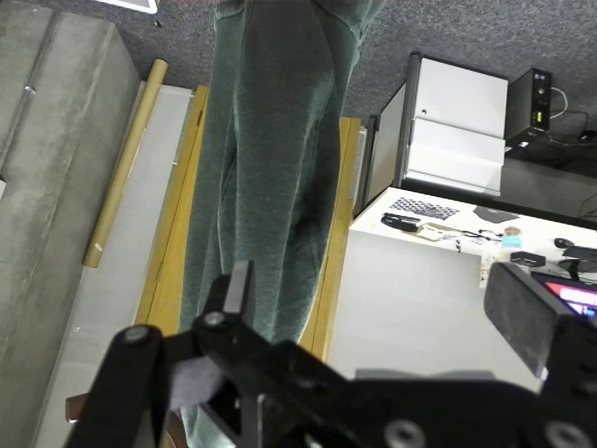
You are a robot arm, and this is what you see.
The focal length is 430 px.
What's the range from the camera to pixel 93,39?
2168 millimeters.
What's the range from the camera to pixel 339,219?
2590 millimeters.
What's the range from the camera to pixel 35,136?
2023 millimeters.
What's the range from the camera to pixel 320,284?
2486 millimeters.
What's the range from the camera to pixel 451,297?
2602 millimeters.
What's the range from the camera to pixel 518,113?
1981 millimeters.
